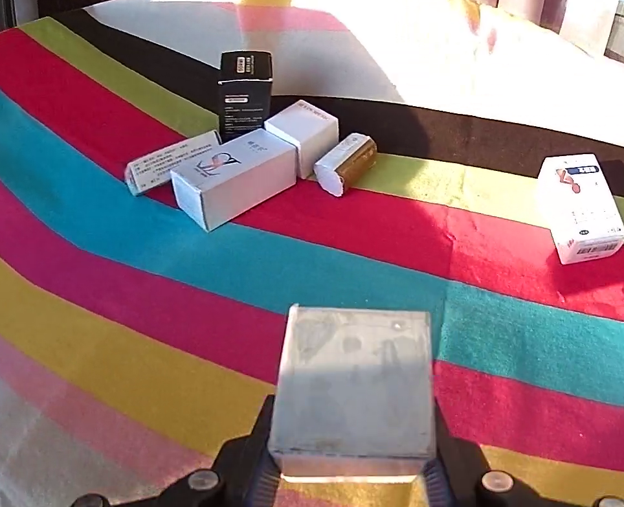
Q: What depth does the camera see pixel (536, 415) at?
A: 158 millimeters
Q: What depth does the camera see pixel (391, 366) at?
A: 99 millimeters
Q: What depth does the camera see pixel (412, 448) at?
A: 85 millimeters
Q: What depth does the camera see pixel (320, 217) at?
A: 269 millimeters
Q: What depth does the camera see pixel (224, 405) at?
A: 165 millimeters
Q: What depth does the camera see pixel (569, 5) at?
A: 313 millimeters
